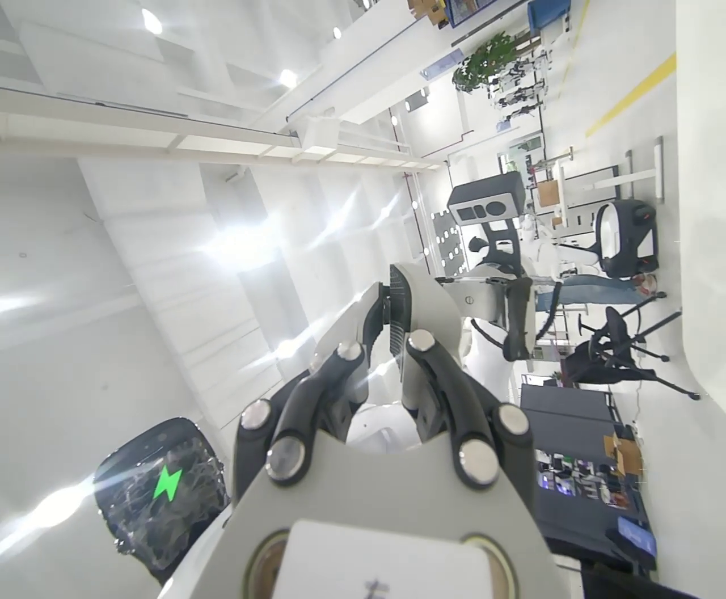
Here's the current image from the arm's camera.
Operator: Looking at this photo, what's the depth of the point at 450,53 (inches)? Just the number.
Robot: 170.6
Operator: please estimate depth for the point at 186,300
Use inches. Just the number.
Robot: 166.7
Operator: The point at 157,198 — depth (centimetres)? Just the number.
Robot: 397.4
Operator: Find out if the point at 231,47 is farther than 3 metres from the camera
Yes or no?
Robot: yes
